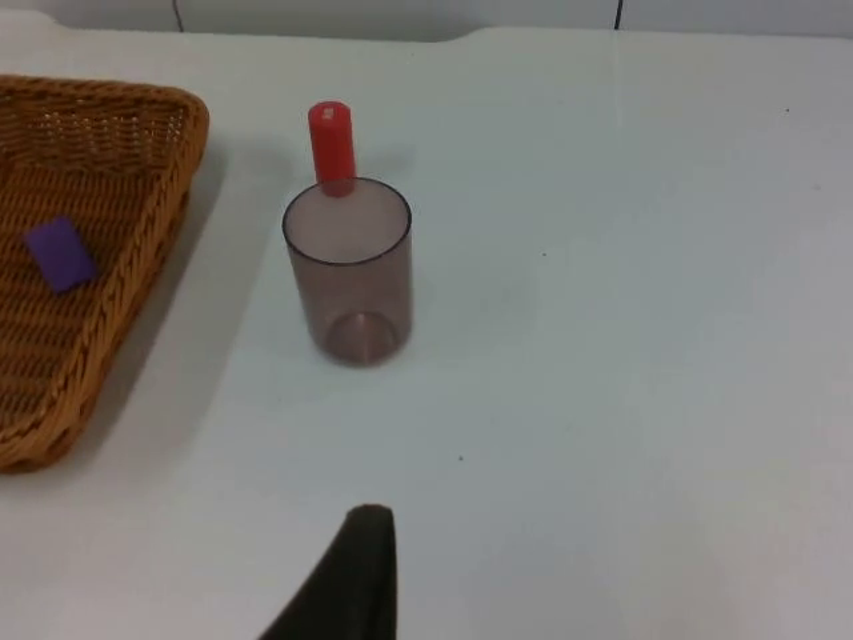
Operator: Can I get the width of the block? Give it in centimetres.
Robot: roughly 3.1cm
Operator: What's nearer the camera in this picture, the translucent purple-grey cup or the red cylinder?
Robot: the translucent purple-grey cup
